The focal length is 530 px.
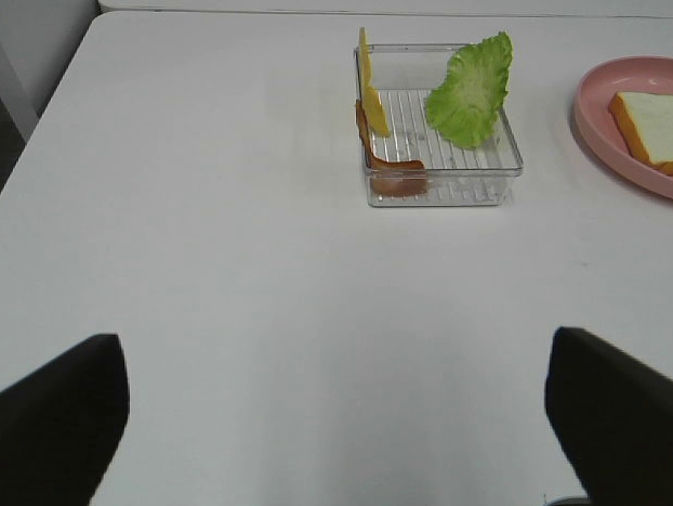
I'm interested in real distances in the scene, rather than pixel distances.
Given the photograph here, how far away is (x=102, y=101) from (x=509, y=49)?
0.407 m

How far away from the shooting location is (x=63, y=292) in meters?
0.410

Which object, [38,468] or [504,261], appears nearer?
[38,468]

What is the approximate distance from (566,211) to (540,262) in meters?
0.068

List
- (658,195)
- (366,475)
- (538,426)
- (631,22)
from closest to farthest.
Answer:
(366,475) → (538,426) → (658,195) → (631,22)

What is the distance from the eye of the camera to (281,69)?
1.949ft

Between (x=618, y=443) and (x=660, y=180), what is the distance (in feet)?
1.463

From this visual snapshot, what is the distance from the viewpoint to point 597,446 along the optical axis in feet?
0.342

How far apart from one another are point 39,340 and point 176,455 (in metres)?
0.135

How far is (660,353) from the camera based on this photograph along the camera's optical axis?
1.286 feet

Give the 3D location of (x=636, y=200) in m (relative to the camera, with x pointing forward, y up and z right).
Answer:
(0.486, 0.047, 0.272)

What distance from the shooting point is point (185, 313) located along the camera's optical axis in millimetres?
401

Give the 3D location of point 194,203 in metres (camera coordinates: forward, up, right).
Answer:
(0.469, 0.044, -0.125)

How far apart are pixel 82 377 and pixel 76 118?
50.7 centimetres

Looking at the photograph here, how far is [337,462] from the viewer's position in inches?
13.37

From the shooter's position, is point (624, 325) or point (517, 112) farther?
point (517, 112)

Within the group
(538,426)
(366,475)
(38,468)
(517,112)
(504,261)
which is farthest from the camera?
(517,112)

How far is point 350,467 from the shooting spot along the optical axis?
33.8 cm

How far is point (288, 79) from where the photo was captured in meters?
0.583

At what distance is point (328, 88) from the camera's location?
0.577 meters

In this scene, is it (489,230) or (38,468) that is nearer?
(38,468)

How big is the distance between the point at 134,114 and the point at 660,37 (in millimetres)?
629

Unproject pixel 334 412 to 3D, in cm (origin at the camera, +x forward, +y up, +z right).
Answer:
(35.9, -10.5, -0.1)
